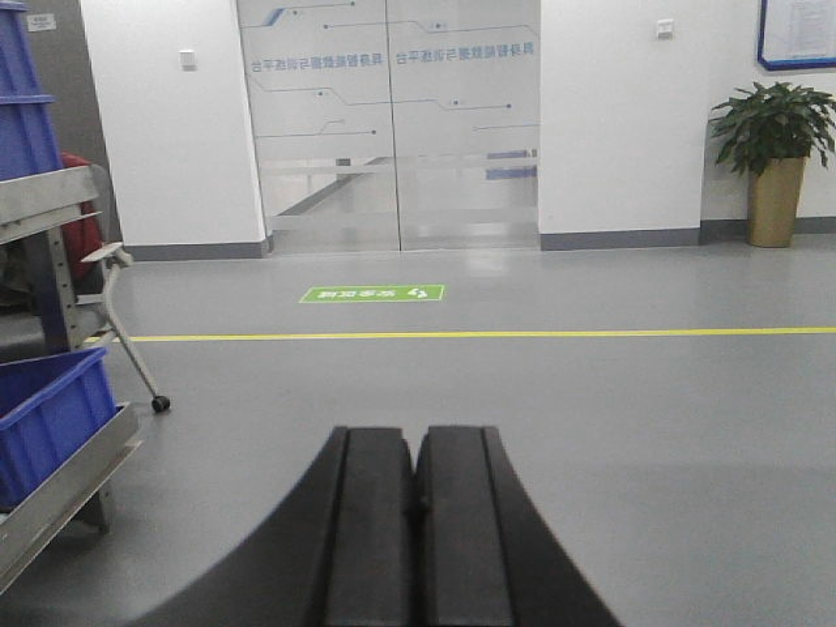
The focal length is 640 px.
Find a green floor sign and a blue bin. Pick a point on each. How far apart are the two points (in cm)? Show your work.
Green floor sign: at (371, 294), depth ≈ 331.7 cm
Blue bin: at (46, 418), depth ≈ 121.8 cm
Offset in the image plane ≈ 54.8 cm
Depth offset = 331.7 − 121.8 = 209.9 cm
Total distance = √(offset in the image plane² + depth offset²) = √(54.8² + 209.9²) = 216.9 cm
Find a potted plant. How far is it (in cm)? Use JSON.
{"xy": [775, 149], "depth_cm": 352.6}
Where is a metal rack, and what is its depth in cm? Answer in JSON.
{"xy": [73, 476], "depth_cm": 125.1}
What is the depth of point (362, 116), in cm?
390.6
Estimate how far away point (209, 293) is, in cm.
350.6
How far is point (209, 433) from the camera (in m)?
2.032
